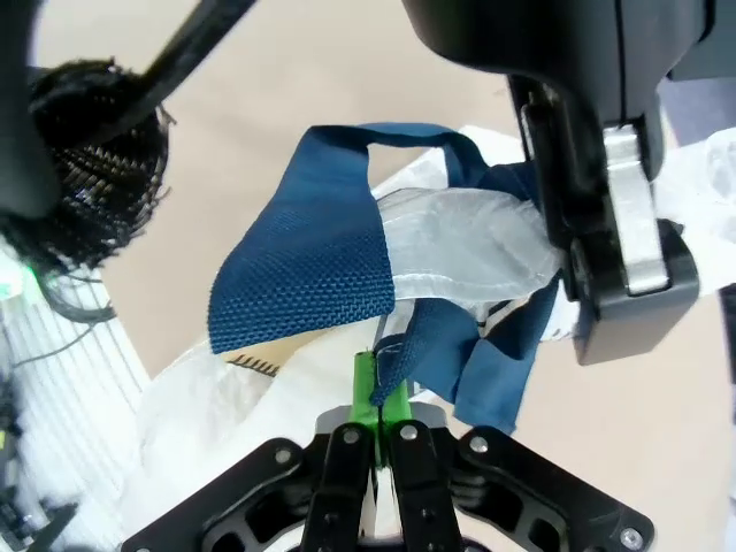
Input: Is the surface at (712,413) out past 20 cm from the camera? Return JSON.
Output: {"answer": true}
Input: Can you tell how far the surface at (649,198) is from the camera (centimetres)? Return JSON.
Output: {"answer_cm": 7.9}
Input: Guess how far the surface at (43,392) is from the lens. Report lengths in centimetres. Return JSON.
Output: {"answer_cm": 49.0}
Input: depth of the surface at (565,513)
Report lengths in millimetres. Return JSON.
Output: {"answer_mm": 72}
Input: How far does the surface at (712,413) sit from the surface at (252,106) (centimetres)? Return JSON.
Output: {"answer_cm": 55.1}
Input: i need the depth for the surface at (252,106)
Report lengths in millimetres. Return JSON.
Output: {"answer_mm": 305}
